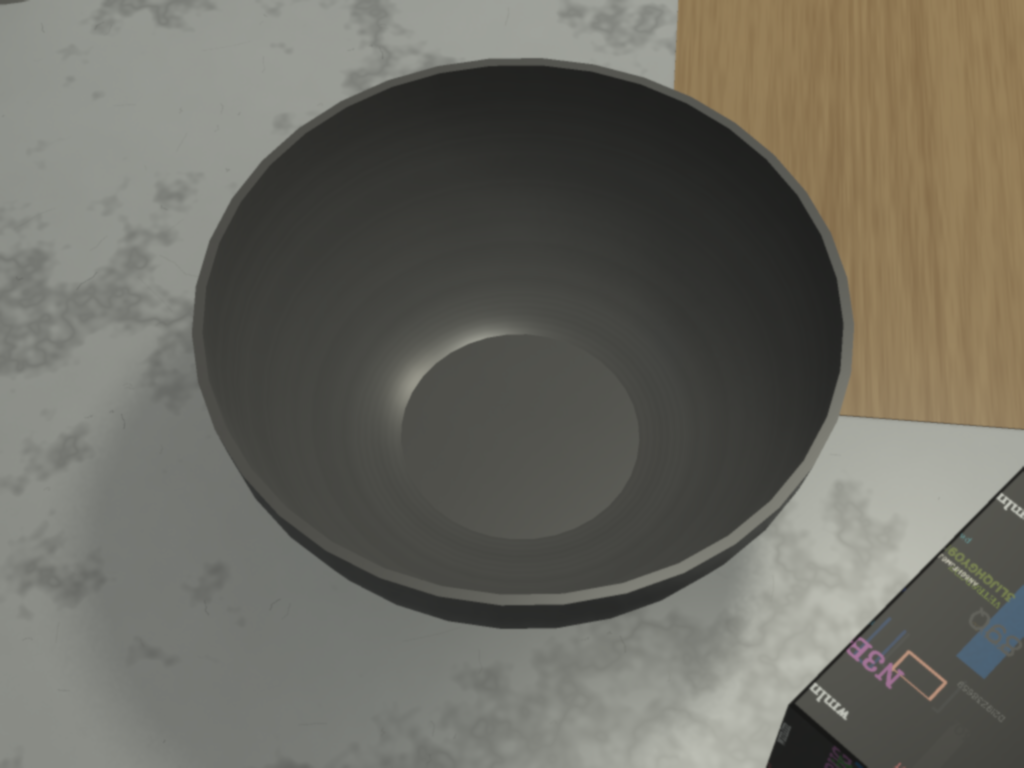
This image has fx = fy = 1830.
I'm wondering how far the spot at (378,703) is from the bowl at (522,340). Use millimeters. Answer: Close to 132 mm.
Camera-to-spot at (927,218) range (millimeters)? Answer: The spot at (927,218) sits about 633 mm away.
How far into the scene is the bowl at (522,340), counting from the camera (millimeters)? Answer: 600 mm.
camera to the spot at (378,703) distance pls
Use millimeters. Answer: Roughly 537 mm.
